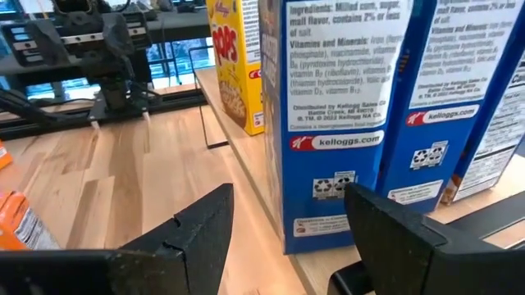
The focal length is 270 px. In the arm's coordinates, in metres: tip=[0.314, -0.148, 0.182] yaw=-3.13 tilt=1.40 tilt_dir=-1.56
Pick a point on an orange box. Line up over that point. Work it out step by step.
Orange box: at (25, 233)
Where the gripper would land: (294, 192)
Gap right in the picture ~ -0.219 m
Gap up in the picture ~ 0.072 m, after correcting for the viewing angle (in raw pixels, the point is below the landing spot)
Picture right, in the arm's axes = (cos(yaw), sin(yaw)) = (cos(-3.13), sin(-3.13)) = (-1.000, -0.012)
Picture up, in the arm's axes = (-sin(yaw), cos(yaw)) = (0.012, -1.000)
Move = gap right * picture right + gap up * picture up = -0.219 * (-1.000, -0.012) + 0.072 * (0.012, -1.000) = (0.220, -0.069) m
Target = tip + move = (0.314, -0.148) + (0.220, -0.069) = (0.534, -0.217) m
Length of the move = sqrt(0.220**2 + (-0.069)**2) = 0.231 m
Lined up before the move (within 0.02 m)? 0.231 >= 0.02, so no
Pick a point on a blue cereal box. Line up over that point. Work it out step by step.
Blue cereal box: at (332, 40)
Where the gripper would land: (294, 192)
Gap right in the picture ~ 0.010 m
Gap up in the picture ~ -0.001 m
Picture right, in the arm's axes = (cos(yaw), sin(yaw)) = (cos(-3.13), sin(-3.13)) = (-1.000, -0.012)
Picture up, in the arm's axes = (-sin(yaw), cos(yaw)) = (0.012, -1.000)
Move = gap right * picture right + gap up * picture up = 0.010 * (-1.000, -0.012) + (-0.001) * (0.012, -1.000) = (-0.010, 0.001) m
Target = tip + move = (0.314, -0.148) + (-0.010, 0.001) = (0.304, -0.147) m
Length of the move = sqrt((-0.010)**2 + 0.001**2) = 0.010 m
Lined up before the move (within 0.02 m)? 0.010 < 0.02, so yes
